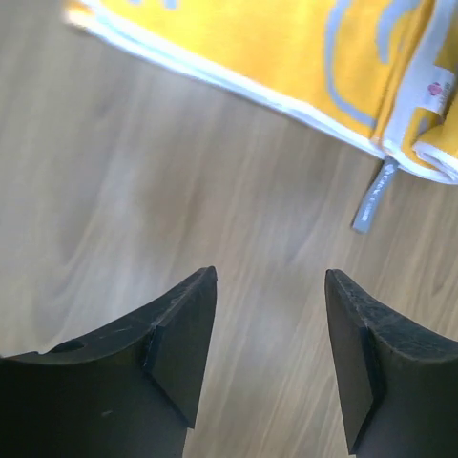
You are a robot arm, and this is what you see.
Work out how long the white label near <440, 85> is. The longest visible dimension of the white label near <440, 85> is 31 mm.
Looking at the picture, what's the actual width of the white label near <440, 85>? The physical width of the white label near <440, 85> comes out to 19 mm.
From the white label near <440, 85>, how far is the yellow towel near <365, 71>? Measured in 3D, the distance from the white label near <440, 85> to the yellow towel near <365, 71> is 56 mm.
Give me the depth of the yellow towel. The distance from the camera to the yellow towel is 263 mm.
